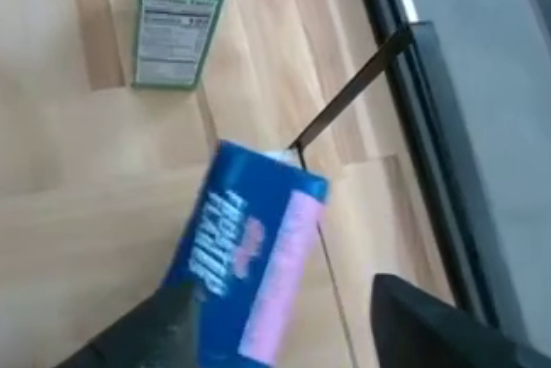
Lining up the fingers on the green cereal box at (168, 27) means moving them 51 mm to the left and 44 mm up.
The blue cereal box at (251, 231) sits 67 mm from the gripper's fingertips.
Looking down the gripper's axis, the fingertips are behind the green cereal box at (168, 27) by 206 mm.
